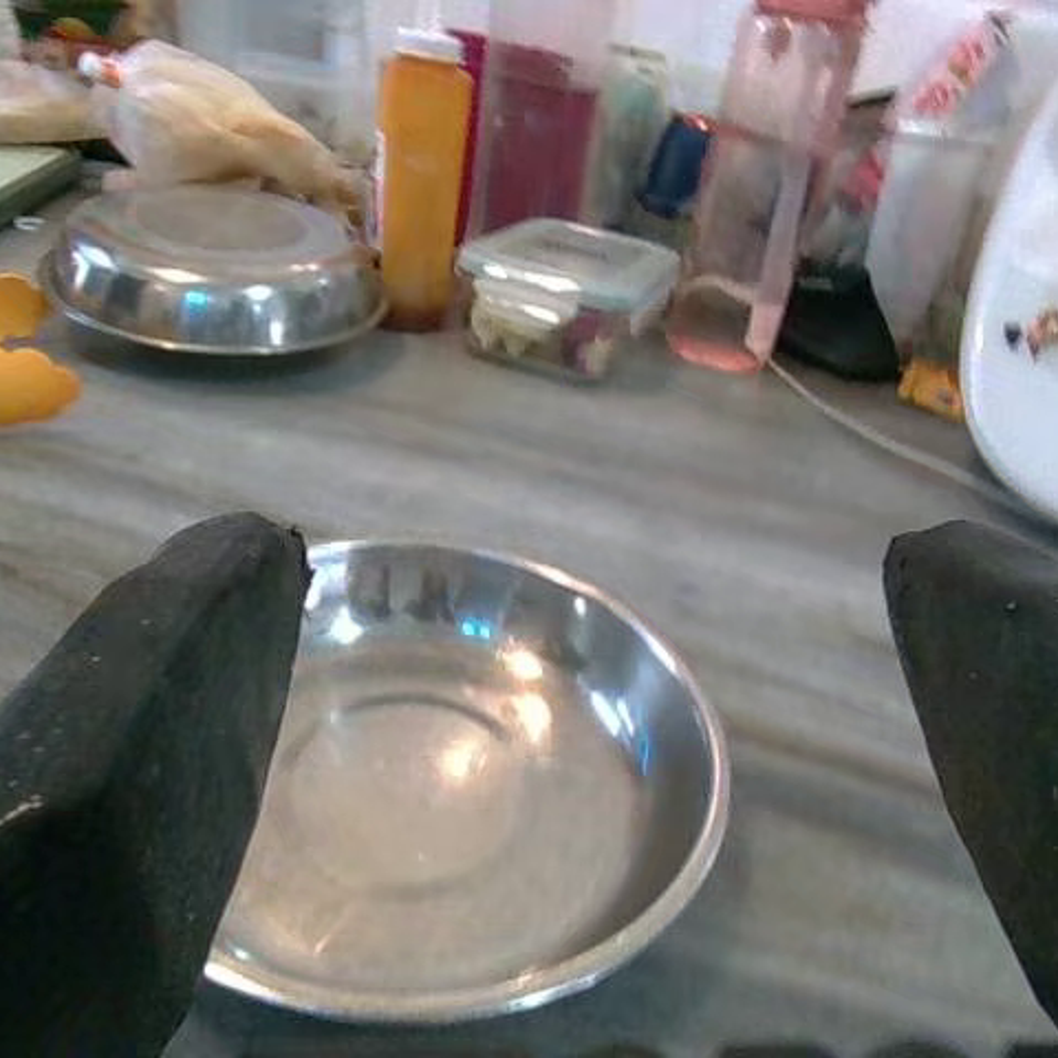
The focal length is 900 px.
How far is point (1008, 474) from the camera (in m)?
0.443
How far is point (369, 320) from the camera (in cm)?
48.5
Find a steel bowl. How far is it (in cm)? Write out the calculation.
Pixel: (186, 270)
Endpoints: (42, 270), (375, 270)
Apparent size = 375 − 42 = 333 px
Actual size ≈ 16.7 cm
Depth = focal length × actual size ÷ apparent size = 900 × 16.7 ÷ 333 = 45.1 cm
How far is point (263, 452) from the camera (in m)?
0.395
